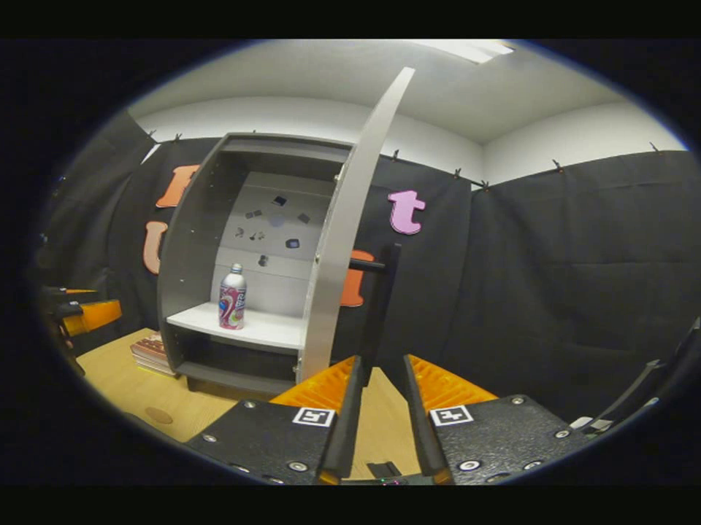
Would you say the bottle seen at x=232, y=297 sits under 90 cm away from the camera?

yep

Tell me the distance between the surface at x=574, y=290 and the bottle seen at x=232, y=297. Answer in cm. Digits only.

102.9

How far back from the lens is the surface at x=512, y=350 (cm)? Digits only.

69.5

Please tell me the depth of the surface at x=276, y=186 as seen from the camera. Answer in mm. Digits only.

778

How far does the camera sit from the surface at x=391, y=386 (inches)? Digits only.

30.3

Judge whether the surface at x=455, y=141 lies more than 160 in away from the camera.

nope

